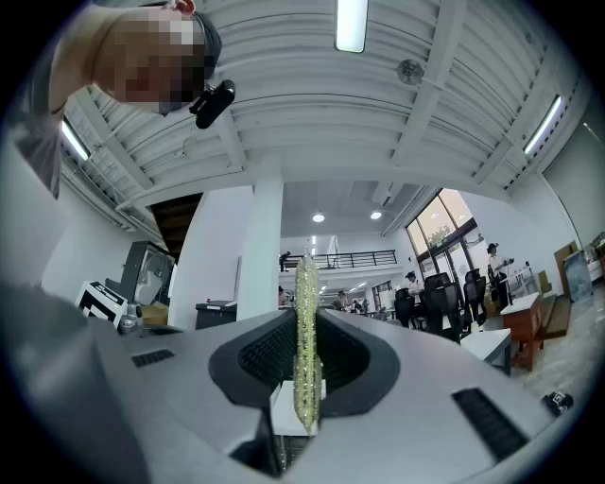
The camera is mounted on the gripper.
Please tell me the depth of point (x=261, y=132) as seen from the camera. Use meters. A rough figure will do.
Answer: I'd say 1.29 m.
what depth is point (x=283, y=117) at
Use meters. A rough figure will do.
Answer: I'd estimate 1.15 m.
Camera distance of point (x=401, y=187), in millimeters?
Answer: 4833 mm, roughly.
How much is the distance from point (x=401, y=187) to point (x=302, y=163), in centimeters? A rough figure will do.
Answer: Around 524 cm.
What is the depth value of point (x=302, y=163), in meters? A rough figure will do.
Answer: 1.43 m from the camera.
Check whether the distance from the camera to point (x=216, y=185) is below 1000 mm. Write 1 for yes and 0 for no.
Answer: 0
